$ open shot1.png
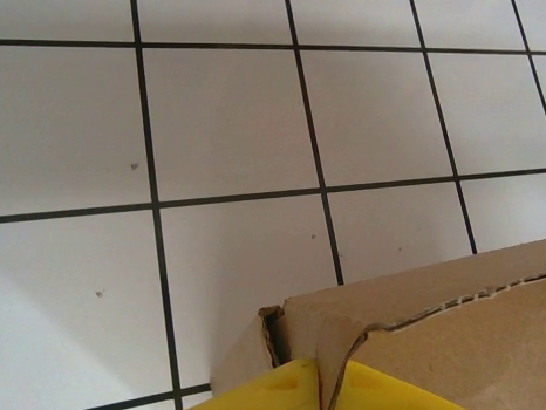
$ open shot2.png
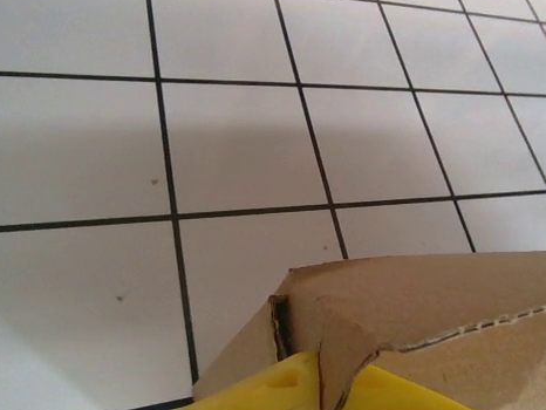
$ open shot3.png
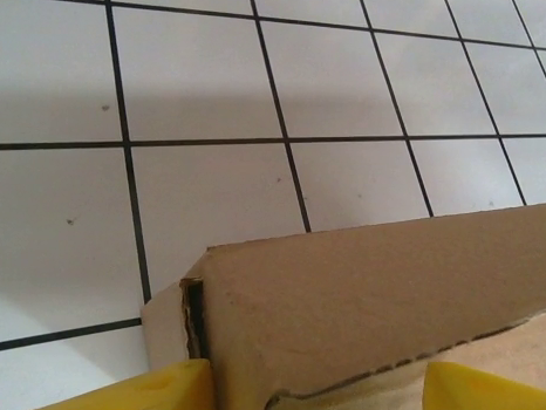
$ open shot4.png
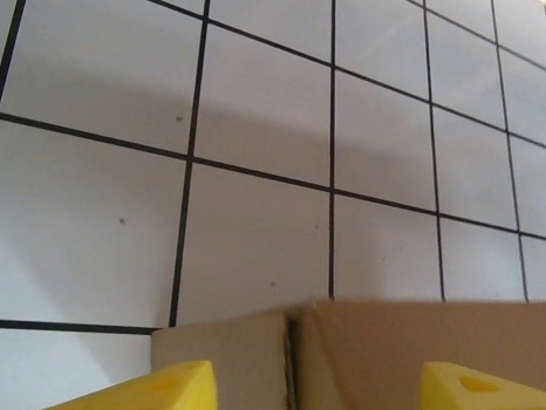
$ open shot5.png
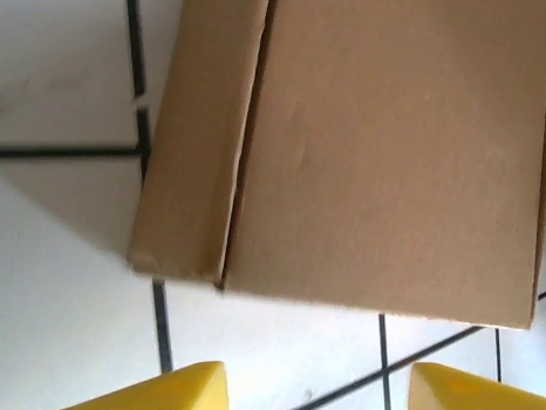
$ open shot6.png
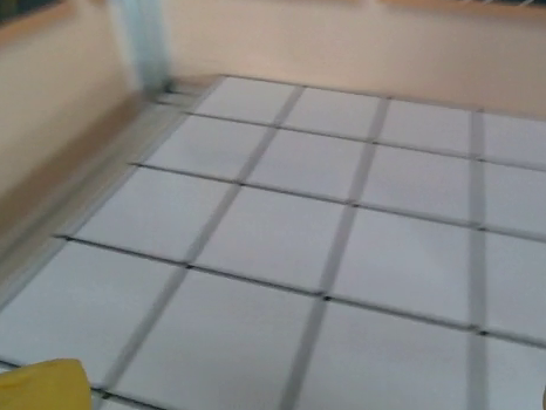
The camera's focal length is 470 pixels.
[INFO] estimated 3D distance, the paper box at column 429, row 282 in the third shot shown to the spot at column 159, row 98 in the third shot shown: 22.9 cm
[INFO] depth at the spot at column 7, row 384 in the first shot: 22.4 cm
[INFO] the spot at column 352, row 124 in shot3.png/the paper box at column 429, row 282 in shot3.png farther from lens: the spot at column 352, row 124 in shot3.png
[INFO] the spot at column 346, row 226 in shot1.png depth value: 28.5 cm
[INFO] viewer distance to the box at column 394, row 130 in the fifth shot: 13.1 cm
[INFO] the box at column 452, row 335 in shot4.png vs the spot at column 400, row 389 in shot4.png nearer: the spot at column 400, row 389 in shot4.png
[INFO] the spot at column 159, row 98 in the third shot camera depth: 28.9 cm
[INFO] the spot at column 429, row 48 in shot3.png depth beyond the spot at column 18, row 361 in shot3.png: 17.8 cm
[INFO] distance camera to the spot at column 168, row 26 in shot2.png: 33.6 cm
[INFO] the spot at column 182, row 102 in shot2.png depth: 30.9 cm
